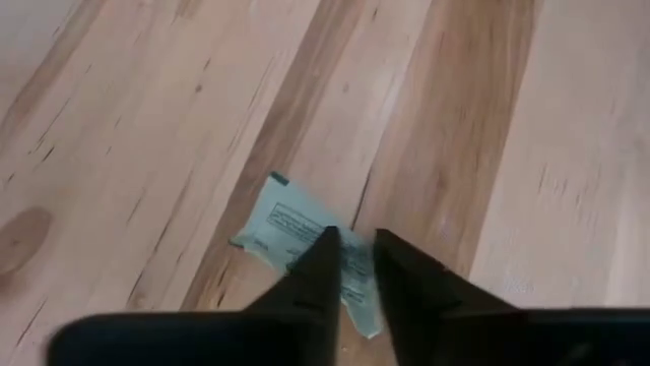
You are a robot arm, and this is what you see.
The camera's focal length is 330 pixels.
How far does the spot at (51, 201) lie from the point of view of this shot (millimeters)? Approx. 120 millimeters
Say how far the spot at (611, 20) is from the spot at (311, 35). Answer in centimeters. Approx. 12.4 centimeters
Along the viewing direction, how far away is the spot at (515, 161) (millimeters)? Approx. 121 millimeters
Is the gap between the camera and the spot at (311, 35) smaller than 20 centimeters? Yes
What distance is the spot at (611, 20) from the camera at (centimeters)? Approx. 13.5 centimeters
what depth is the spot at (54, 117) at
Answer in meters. Approx. 0.128 meters
